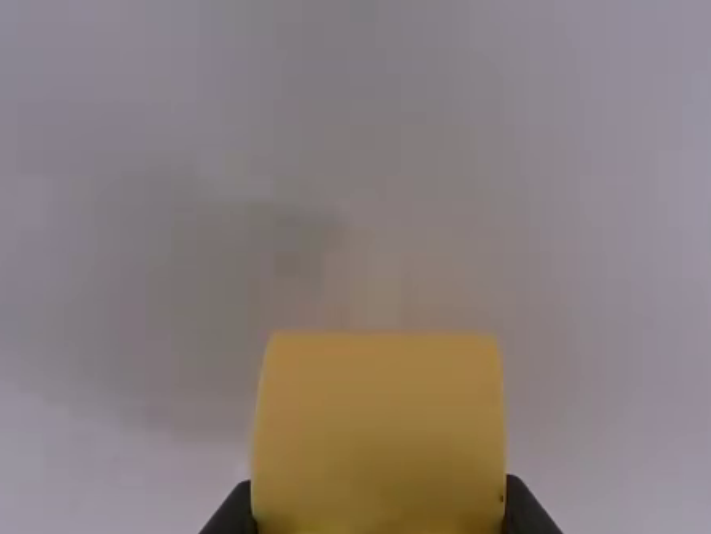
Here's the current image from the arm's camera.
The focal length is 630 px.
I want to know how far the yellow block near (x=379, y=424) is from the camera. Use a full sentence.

The yellow block near (x=379, y=424) appears at a camera distance of 3.1 in.

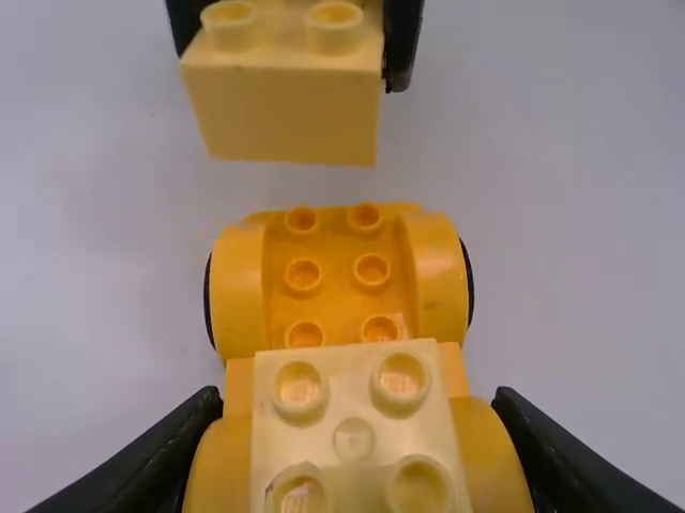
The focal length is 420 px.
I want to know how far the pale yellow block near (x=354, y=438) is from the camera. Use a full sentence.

The pale yellow block near (x=354, y=438) appears at a camera distance of 2.6 in.

